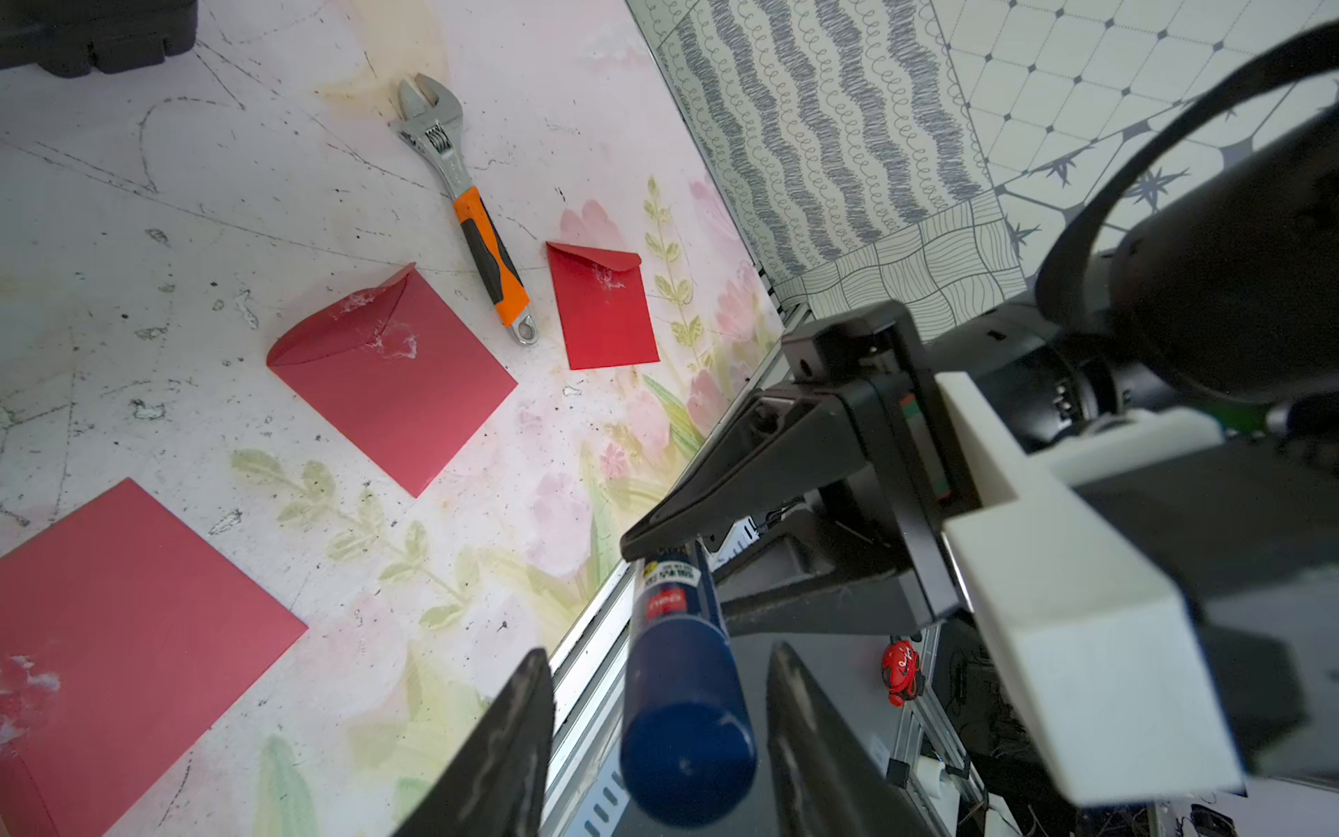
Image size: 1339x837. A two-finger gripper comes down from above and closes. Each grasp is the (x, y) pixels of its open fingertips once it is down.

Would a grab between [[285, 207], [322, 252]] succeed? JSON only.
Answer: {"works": false, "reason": "misses"}

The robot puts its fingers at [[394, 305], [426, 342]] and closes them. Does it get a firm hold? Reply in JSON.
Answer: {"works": false, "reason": "misses"}

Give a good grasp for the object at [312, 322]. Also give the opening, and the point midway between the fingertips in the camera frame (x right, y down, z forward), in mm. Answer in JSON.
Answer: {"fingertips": [[306, 302], [341, 344]], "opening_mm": 29, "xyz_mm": [-204, -48, 286]}

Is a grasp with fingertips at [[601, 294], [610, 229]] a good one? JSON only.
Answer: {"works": true}

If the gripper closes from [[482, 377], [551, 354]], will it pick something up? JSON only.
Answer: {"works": false, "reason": "misses"}

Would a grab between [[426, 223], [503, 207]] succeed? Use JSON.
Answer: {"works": true}

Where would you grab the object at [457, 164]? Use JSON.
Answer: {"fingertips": [[433, 209], [492, 203]]}

